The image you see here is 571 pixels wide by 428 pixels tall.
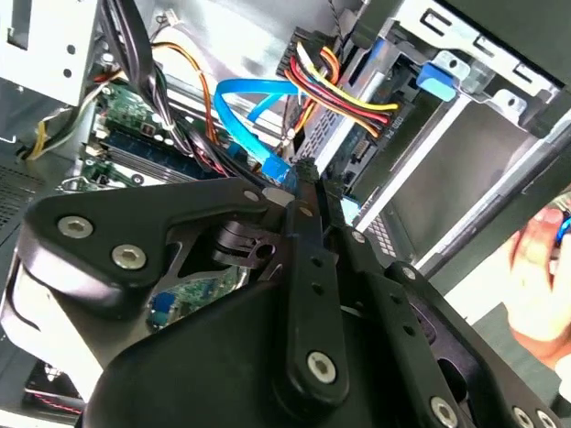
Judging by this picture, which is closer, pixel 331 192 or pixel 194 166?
pixel 331 192

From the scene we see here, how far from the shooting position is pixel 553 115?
0.515 feet

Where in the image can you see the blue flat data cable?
(231,121)

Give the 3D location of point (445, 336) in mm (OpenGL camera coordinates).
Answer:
(45, -34, -101)

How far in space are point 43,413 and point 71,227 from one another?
328 millimetres

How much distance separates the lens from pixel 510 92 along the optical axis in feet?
0.526

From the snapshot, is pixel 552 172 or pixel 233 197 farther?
pixel 552 172

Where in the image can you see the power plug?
[307,49]

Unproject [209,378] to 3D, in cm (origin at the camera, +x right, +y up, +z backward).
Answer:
(-1.3, -2.7, -6.0)

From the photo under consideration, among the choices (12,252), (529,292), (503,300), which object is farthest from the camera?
(503,300)

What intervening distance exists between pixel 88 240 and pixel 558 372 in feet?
2.500

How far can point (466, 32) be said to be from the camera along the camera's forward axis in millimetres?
136

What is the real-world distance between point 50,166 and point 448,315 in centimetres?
34.2

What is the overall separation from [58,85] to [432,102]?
0.163 m

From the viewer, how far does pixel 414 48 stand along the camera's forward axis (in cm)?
15.8

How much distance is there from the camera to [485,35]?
0.449 ft

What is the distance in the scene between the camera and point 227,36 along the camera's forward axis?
0.286 m

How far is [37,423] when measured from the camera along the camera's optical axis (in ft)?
0.981

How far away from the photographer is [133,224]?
78 mm
